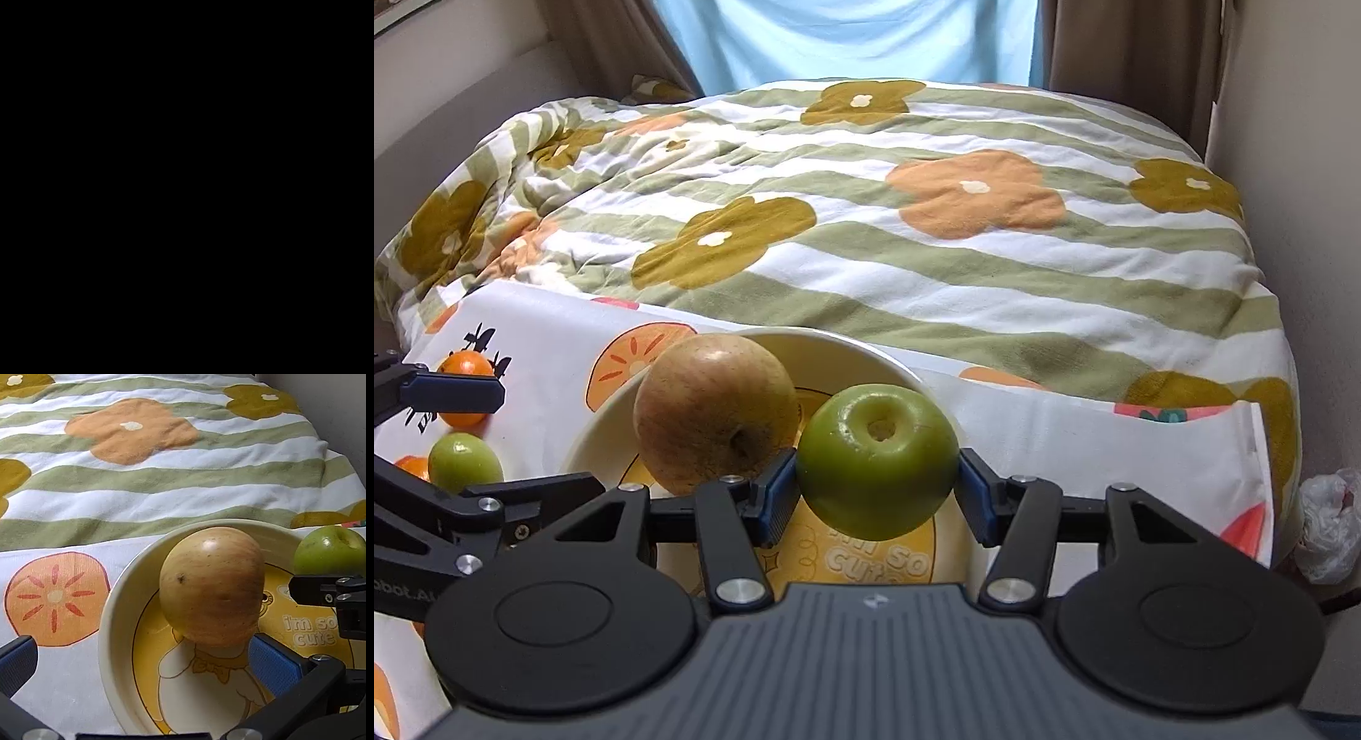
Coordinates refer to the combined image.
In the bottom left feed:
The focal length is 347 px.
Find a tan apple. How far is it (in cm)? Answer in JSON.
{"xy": [211, 584], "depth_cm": 18.1}
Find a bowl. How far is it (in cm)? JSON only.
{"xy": [116, 610], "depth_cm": 21.1}
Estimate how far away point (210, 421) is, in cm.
77.7
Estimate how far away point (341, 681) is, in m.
0.08
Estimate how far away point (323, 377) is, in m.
0.86
